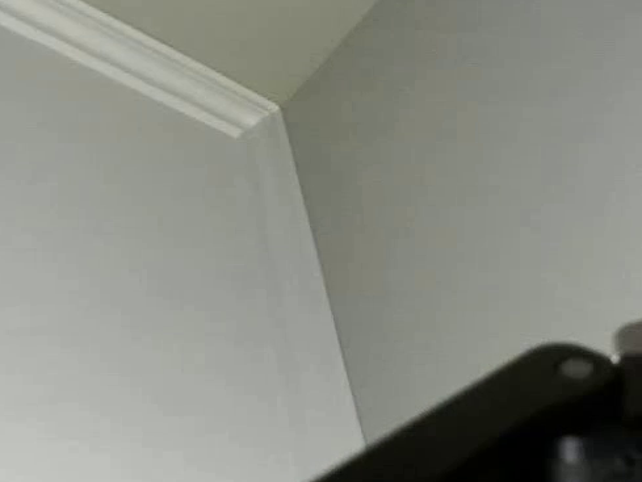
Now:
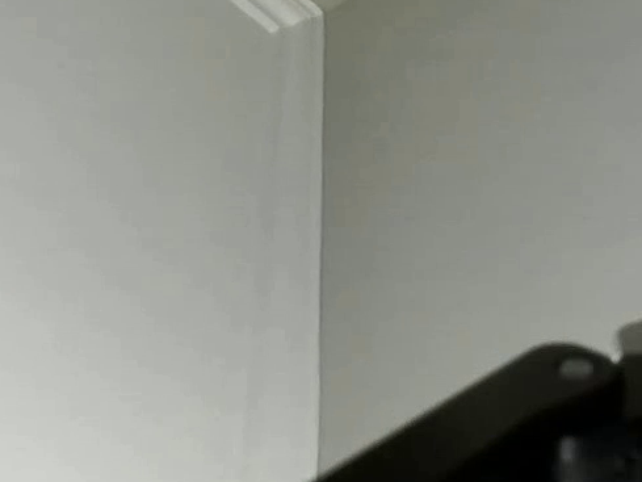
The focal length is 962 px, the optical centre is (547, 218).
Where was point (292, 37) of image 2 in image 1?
[255, 134]
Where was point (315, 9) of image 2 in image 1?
[272, 105]
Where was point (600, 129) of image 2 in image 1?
[566, 148]
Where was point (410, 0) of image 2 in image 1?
[359, 74]
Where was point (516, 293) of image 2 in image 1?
[525, 316]
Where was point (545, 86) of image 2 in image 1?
[506, 121]
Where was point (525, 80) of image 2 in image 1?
[486, 121]
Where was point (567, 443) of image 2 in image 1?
on the gripper
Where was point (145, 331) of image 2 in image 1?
[187, 435]
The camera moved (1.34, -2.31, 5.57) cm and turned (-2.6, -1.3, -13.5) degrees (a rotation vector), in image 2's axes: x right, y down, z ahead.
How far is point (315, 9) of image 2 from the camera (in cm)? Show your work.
Same point in image 1: (272, 105)
Lens distortion: small
Without the rotation = (272, 105) rotated by (2.6, 1.3, 13.5) degrees = (332, 3)
Disparity in x = 332 - 315 = 17 px
Pixels from centre = 332 - 547 = -215 px
Depth = (focal length * move right - pixels from centre * move ahead) / disparity = (962 * 1.34 - (-215) * 5.57) / 17 = (1289.08 - (-1197.55)) / 17 = 2486.63 / 17 = 146.3 cm
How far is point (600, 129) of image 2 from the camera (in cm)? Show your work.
Same point in image 1: (566, 148)
Lens distortion: small
Without the rotation = (566, 148) rotated by (2.6, 1.3, 13.5) degrees = (609, 113)
Disparity in y = 113 - 129 = -16 px
Pixels from centre = 113 - 218 = -105 px
Depth = (focal length * move down - pixels from centre * move ahead) / disparity = (962 * (-2.31) - (-105) * 5.57) / (-16) = (-2222.22 - (-584.85)) / (-16) = -1637.37 / (-16) = 102.3 cm
